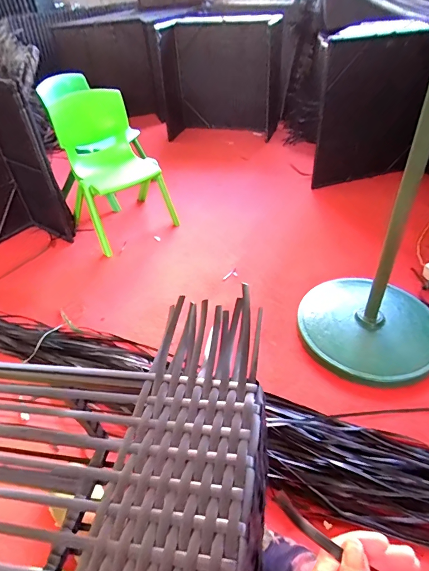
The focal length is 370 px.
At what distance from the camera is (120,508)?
0.303 metres

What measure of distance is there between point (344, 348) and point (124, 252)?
3.000ft

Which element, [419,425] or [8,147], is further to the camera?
[8,147]

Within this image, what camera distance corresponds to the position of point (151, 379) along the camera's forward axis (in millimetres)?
397

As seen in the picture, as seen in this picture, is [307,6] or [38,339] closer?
[38,339]

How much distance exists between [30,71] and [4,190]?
1.094m

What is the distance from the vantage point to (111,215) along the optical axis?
165.2 cm

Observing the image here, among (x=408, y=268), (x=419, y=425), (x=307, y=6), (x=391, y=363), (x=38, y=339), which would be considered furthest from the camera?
(x=307, y=6)

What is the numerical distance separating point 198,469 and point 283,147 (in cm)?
201.3

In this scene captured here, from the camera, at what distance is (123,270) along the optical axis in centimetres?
144.3

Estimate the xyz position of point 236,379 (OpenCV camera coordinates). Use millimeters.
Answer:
(23, 98, 386)

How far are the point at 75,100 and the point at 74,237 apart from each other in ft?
1.695

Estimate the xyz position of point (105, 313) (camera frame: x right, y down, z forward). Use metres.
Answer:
(-0.368, 0.093, 1.259)

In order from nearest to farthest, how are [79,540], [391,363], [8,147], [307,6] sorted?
[79,540]
[391,363]
[8,147]
[307,6]

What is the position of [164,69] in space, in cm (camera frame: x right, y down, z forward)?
(-31.3, -133.9, 231.1)

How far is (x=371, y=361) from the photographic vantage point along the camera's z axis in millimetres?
989

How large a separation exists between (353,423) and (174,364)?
0.661 m

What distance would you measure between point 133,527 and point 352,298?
38.74 inches

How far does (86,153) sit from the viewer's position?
1459 mm

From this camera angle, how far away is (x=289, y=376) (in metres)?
0.991

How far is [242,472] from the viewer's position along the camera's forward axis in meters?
0.313

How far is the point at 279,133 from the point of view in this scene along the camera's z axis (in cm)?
213.7
